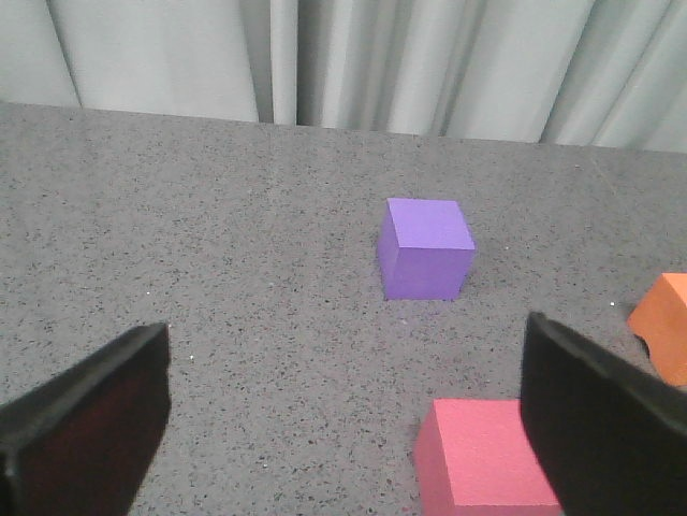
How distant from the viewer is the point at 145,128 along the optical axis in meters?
0.582

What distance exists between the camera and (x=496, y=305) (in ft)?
1.458

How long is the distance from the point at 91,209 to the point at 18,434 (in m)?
0.459

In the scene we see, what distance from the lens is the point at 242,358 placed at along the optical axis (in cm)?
37.8

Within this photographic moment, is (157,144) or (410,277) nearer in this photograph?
(410,277)

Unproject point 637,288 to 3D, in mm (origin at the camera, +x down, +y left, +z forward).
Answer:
(49, -265, 481)

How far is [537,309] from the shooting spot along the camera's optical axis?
17.58 inches

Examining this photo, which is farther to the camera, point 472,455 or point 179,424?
point 179,424

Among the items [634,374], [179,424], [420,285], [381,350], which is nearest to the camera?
[634,374]

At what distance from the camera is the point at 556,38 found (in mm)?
576

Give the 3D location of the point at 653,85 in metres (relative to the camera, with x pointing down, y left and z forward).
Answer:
(-0.175, -0.365, 0.627)

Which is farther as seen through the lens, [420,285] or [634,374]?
[420,285]

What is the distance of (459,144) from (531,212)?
134mm

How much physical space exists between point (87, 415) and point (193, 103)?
580 mm

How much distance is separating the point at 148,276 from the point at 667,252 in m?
0.488

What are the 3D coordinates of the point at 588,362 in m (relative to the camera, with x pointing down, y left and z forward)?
(0.020, -0.038, 0.082)

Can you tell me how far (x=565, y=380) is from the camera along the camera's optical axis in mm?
87

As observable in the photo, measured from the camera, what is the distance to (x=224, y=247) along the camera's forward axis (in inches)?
18.06

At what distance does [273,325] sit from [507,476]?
19.7 cm

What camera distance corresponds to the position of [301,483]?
31.8 cm

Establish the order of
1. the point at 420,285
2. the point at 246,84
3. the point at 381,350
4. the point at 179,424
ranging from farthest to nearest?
the point at 246,84, the point at 420,285, the point at 381,350, the point at 179,424

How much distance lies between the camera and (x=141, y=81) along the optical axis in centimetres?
58.8

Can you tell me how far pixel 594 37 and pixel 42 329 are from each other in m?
0.613
